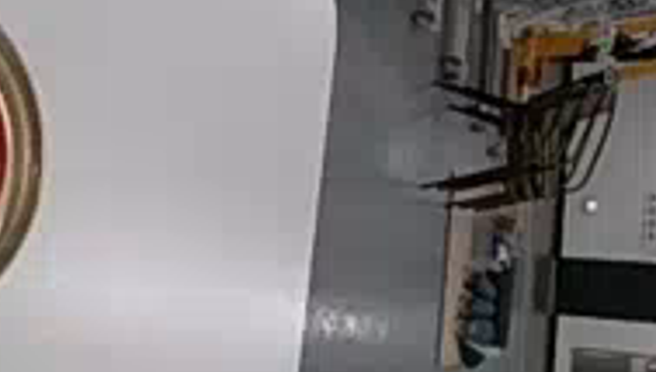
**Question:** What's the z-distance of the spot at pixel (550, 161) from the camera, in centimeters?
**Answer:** 364 cm

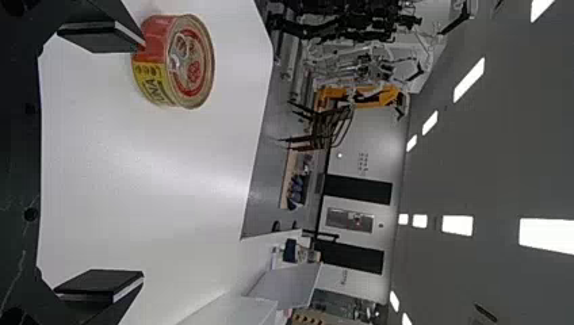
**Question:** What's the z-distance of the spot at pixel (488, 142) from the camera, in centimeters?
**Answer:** 407 cm

